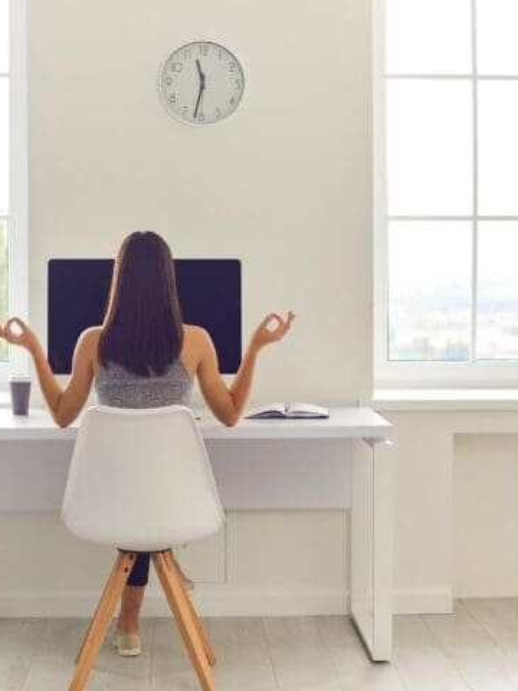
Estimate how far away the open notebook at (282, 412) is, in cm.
291.0
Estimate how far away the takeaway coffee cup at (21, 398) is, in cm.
308.0
